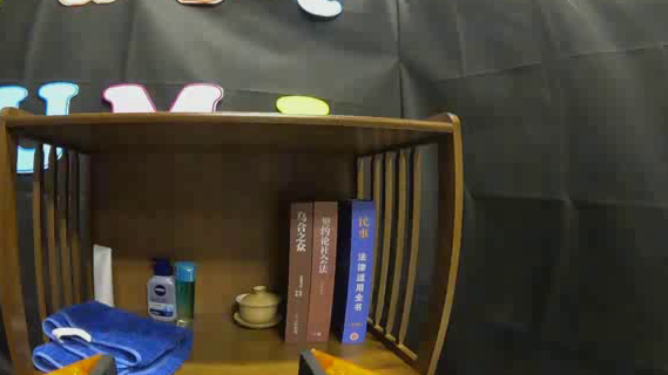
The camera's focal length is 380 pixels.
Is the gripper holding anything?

No, it doesn't appear to be holding anything.

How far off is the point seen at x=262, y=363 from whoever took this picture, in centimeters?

Roughly 50.4 cm.

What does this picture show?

A wooden shelf with slatted sides stands against a dark backdrop and holds a blue towel, some toiletries, a small lidded cup and three books.

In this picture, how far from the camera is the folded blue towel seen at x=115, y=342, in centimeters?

Around 39.3 cm.

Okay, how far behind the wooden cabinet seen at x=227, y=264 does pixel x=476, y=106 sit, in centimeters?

Depth difference is 37.5 cm.

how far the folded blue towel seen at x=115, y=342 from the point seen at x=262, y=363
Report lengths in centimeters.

I'd say 21.7 cm.

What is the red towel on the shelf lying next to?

The towel is blue, not red; it's beside toiletries.

